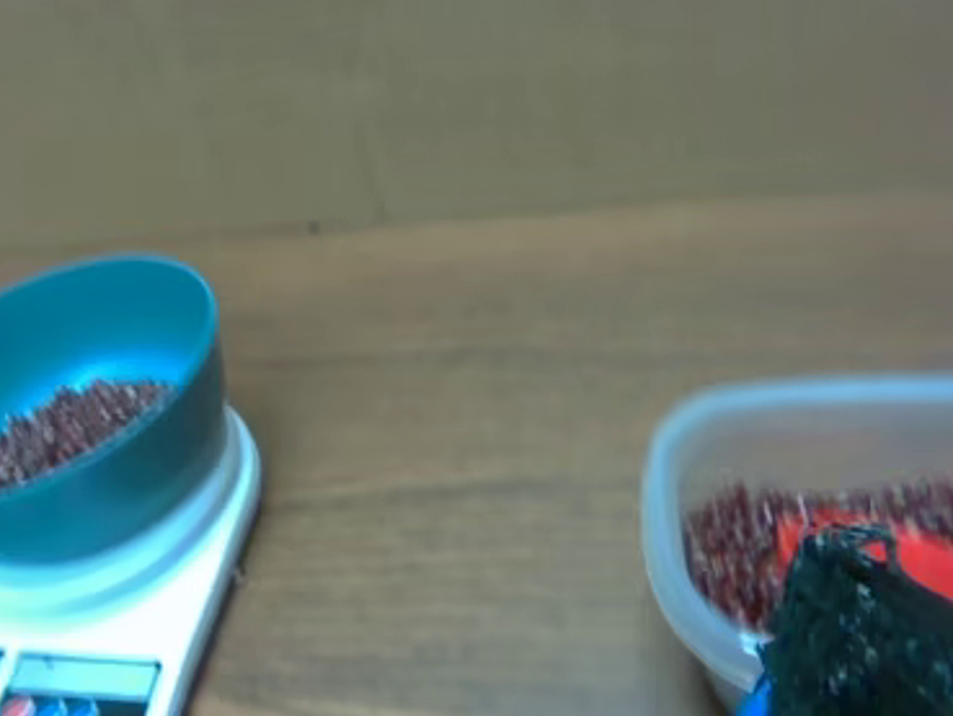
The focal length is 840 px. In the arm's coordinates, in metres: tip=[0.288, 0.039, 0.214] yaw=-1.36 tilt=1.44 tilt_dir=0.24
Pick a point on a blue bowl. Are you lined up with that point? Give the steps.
Blue bowl: at (112, 319)
Where the gripper would land if lowered vertically: below the image
Offset right in the image ≈ -0.180 m
Offset up in the image ≈ 0.305 m
Image right, in the arm's axes = (cos(yaw), sin(yaw)) = (cos(-1.36), sin(-1.36)) = (0.209, -0.978)
Image up, in the arm's axes = (-sin(yaw), cos(yaw)) = (0.978, 0.209)
Move = offset right · image right + offset up · image up = -0.180 · (0.209, -0.978) + 0.305 · (0.978, 0.209) = (0.261, 0.240) m
Goal = tip + move = (0.288, 0.039) + (0.261, 0.240) = (0.549, 0.279) m
Distance to move = √(0.261² + 0.240²) = 0.355 m
Lined up (within 0.02 m)? 0.355 ≥ 0.02, so no
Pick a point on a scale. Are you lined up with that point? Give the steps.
Scale: at (83, 631)
Where the gripper would land if lowered vertically: below the image
Offset right in the image ≈ -0.167 m
Offset up in the image ≈ 0.150 m
Image right, in the arm's axes = (cos(yaw), sin(yaw)) = (cos(-1.36), sin(-1.36)) = (0.209, -0.978)
Image up, in the arm's axes = (-sin(yaw), cos(yaw)) = (0.978, 0.209)
Move = offset right · image right + offset up · image up = -0.167 · (0.209, -0.978) + 0.150 · (0.978, 0.209) = (0.112, 0.195) m
Goal = tip + move = (0.288, 0.039) + (0.112, 0.195) = (0.400, 0.234) m
Distance to move = √(0.112² + 0.195²) = 0.225 m
Lined up (within 0.02 m)? 0.225 ≥ 0.02, so no
